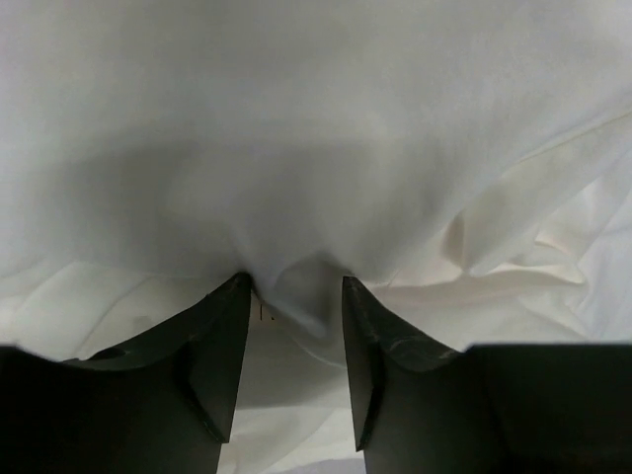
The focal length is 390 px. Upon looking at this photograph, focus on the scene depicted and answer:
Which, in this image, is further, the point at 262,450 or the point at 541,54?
the point at 262,450

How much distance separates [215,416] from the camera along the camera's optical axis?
0.104 m

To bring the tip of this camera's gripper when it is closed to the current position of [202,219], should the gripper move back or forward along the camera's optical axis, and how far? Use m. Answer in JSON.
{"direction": "back", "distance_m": 0.024}

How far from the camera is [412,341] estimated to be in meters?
0.083

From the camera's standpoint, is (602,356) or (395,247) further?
(395,247)

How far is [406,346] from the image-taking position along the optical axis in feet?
0.264

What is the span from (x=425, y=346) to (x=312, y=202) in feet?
0.206

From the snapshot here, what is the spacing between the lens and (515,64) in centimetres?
11.6

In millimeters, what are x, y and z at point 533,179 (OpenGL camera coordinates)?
(84, 23, -143)

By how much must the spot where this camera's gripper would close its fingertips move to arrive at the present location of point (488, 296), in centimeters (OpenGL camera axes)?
(8.7, -0.9, -2.6)

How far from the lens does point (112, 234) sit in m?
0.125

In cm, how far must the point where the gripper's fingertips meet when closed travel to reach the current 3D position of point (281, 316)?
1.8

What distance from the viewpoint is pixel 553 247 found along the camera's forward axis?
0.545 feet

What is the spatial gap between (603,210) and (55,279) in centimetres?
21.9

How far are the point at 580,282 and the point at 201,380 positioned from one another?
6.92 inches

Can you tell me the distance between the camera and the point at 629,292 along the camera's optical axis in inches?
7.99

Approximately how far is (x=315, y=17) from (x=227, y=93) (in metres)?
0.030

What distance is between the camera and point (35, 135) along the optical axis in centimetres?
10.3

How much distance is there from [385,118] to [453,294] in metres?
0.092

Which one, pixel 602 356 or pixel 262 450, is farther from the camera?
pixel 262 450

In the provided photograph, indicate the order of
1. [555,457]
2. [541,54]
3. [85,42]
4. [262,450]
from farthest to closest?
[262,450] → [541,54] → [85,42] → [555,457]

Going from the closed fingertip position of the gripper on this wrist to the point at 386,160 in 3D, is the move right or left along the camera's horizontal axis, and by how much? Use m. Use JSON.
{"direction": "right", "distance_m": 0.031}

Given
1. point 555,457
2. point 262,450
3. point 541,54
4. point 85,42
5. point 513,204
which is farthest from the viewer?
point 262,450

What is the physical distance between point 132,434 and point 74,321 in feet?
0.327

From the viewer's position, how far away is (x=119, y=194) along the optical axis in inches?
4.58

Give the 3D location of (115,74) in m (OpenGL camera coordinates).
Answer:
(-0.049, 0.042, -0.097)

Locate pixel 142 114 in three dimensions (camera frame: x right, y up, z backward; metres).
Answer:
(-0.045, 0.034, -0.104)
